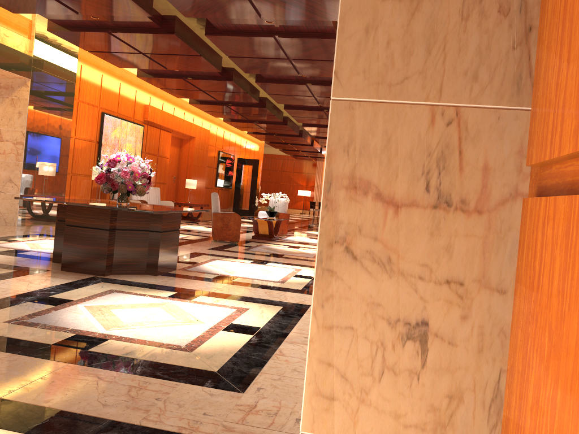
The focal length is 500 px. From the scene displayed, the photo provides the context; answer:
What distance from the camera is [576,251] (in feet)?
1.79

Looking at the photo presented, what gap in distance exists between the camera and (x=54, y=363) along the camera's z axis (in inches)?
107

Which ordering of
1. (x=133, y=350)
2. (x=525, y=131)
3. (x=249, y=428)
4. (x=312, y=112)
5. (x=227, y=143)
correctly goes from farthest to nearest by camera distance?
(x=227, y=143), (x=312, y=112), (x=133, y=350), (x=249, y=428), (x=525, y=131)

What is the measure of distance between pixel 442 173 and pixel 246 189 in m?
23.4

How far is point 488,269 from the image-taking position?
835mm

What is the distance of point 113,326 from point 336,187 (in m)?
3.06

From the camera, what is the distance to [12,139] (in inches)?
367

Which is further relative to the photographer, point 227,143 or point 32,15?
point 227,143

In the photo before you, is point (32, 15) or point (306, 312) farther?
point (32, 15)

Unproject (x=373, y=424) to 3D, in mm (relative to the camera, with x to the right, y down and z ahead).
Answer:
(145, 393, 867)

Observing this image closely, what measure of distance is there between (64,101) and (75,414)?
9387 millimetres

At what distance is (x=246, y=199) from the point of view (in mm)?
24300

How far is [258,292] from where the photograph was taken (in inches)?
204

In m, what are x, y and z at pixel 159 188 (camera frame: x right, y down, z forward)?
(-3.72, -0.24, 14.37)

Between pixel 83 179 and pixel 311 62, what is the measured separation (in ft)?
19.9

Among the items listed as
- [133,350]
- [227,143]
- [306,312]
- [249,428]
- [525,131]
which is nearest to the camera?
[525,131]

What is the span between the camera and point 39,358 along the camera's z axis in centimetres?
276

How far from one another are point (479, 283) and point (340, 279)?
0.77 feet

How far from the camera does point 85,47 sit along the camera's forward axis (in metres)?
8.71

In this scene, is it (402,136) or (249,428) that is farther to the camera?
(249,428)

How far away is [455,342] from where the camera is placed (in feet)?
2.77

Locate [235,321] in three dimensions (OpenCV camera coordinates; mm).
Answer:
(-424, 977, 3936)

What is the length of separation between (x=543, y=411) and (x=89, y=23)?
329 inches
